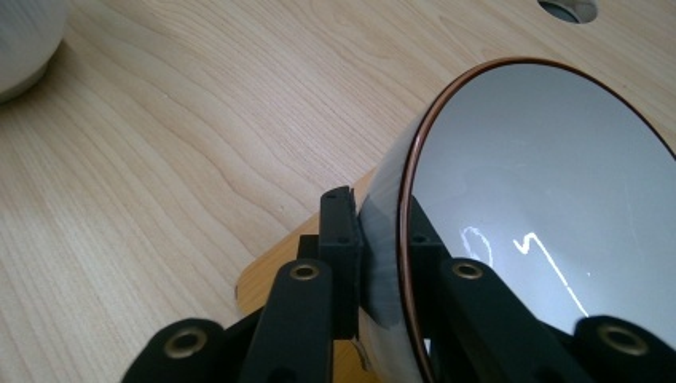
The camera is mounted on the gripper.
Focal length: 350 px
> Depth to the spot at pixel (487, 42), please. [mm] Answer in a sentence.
From the lens, the spot at pixel (487, 42) is about 234 mm away.
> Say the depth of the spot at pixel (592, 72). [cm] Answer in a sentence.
Measured from the camera, the spot at pixel (592, 72) is 23.2 cm away.
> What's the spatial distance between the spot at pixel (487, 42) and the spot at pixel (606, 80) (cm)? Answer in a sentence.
As the crow flies, the spot at pixel (487, 42) to the spot at pixel (606, 80) is 8.3 cm.
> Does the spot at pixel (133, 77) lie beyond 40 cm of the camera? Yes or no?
No.
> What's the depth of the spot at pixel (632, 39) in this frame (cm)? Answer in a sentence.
Looking through the camera, the spot at pixel (632, 39) is about 25.3 cm away.
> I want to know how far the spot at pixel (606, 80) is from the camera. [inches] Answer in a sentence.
The distance from the camera to the spot at pixel (606, 80) is 9.0 in.
